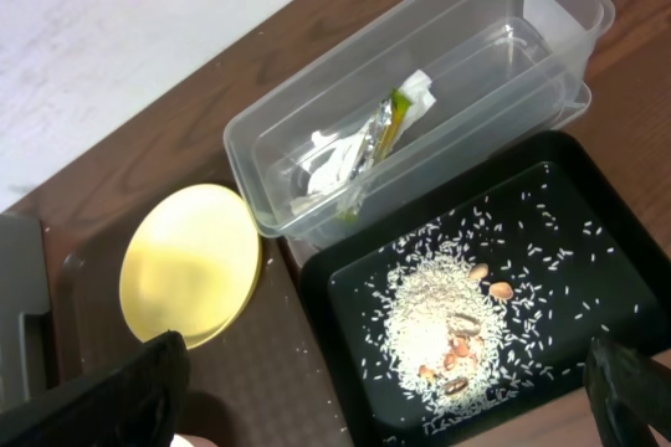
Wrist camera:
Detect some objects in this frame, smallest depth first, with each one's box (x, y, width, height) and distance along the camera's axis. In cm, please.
- brown nut: [445, 377, 23, 18], 33.1 cm
- brown nut: [451, 336, 19, 22], 33.9 cm
- brown nut: [490, 282, 23, 20], 34.2 cm
- brown nut: [468, 263, 20, 18], 35.2 cm
- white rice pile: [383, 242, 124, 174], 36.0 cm
- crumpled plastic wrapper: [291, 71, 145, 149], 39.8 cm
- clear plastic container: [225, 0, 389, 247], 41.0 cm
- yellow bowl: [119, 184, 142, 165], 45.4 cm

